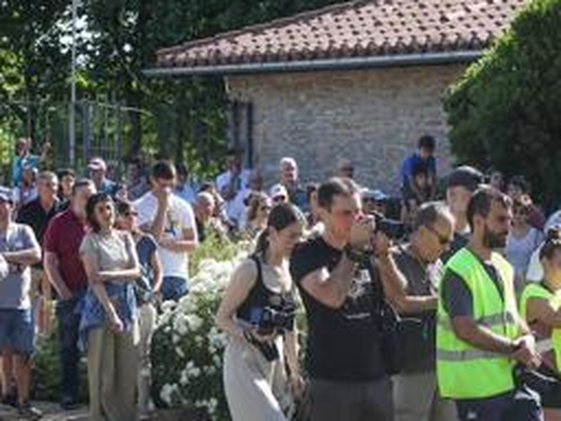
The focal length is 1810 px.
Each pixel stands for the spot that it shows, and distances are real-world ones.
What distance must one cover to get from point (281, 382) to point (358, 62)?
51.5ft

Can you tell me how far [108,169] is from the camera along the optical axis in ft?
92.9

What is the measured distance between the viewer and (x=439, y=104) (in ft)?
81.0

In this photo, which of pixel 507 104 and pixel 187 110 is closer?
pixel 507 104

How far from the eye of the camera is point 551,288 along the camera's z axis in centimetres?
1001

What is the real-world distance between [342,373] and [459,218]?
2.21 metres

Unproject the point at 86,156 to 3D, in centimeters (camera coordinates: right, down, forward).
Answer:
(-288, -80, 2697)

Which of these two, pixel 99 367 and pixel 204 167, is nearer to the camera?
pixel 99 367

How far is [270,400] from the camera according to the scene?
9.03m

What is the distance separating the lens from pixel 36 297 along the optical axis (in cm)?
1695

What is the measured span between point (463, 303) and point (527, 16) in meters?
11.8

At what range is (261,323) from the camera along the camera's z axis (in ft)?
29.8

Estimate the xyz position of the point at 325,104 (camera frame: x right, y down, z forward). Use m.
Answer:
(0.65, -1.55, 26.62)

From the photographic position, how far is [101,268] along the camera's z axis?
13251 mm

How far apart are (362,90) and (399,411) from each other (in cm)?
1635

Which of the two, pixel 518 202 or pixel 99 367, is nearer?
pixel 99 367

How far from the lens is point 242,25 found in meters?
34.1

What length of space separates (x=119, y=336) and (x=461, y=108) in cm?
889

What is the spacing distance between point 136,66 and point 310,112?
11.9m

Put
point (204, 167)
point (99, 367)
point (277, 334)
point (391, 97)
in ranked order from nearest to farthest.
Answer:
point (277, 334) < point (99, 367) < point (391, 97) < point (204, 167)

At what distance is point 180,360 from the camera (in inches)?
546

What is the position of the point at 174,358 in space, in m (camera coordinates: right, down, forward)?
(-0.82, 1.14, 13.93)

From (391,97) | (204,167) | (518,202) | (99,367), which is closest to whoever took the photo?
(99,367)
